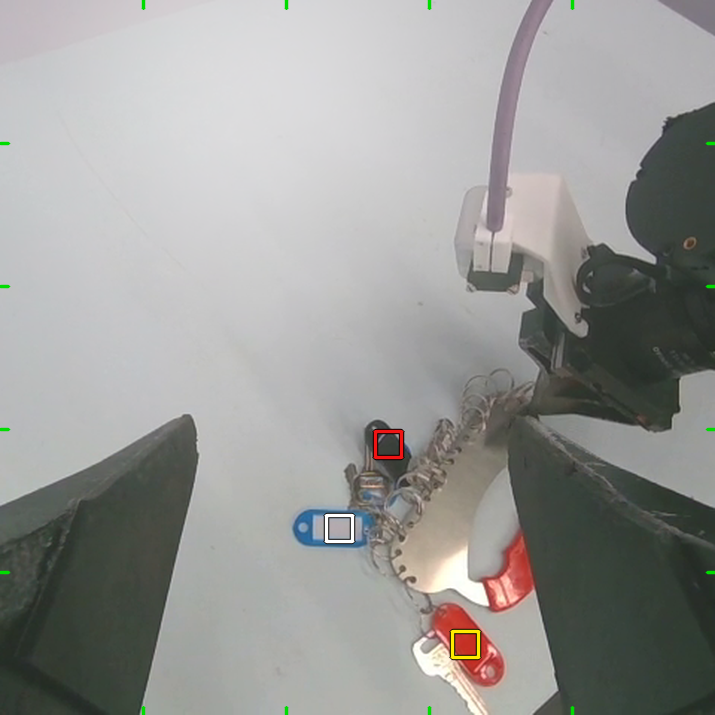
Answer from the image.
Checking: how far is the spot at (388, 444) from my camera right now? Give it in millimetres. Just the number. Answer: 370
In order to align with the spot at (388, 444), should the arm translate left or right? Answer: right
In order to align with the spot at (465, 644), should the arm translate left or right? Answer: right
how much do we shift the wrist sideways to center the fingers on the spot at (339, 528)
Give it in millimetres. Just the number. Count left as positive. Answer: +9
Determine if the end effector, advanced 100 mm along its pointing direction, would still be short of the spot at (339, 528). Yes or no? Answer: No
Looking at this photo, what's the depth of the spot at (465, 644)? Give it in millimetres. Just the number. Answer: 320
